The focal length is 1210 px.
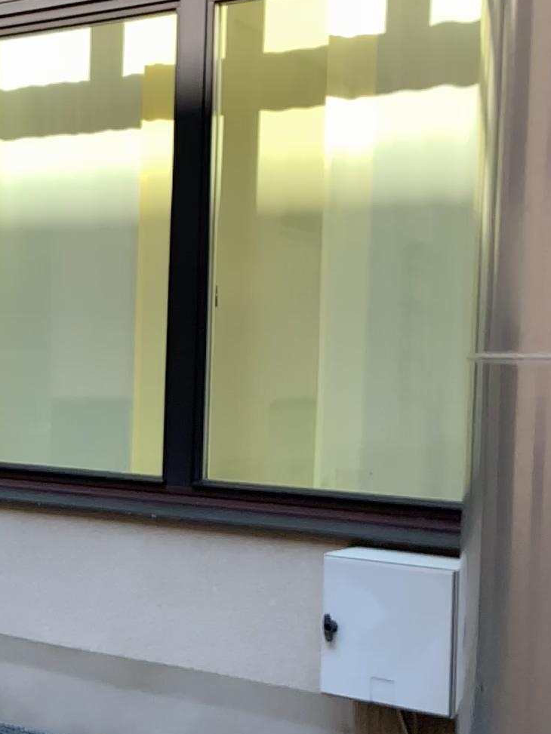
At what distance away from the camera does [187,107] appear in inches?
183

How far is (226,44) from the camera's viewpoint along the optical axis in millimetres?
4592

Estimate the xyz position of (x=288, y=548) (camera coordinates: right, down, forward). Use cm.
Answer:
(4, 57, 380)

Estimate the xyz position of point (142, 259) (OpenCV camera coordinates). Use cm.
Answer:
(-53, -42, 475)

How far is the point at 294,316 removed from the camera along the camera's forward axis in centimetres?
442

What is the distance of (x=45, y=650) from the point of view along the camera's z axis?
13.9 ft

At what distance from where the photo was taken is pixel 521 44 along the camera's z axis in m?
2.61

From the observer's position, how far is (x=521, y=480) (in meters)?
2.59

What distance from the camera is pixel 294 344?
14.5 ft

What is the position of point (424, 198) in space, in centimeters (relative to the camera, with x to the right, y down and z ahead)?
(51, -58, 419)

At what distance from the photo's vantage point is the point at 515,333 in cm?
263

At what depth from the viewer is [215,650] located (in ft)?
12.8
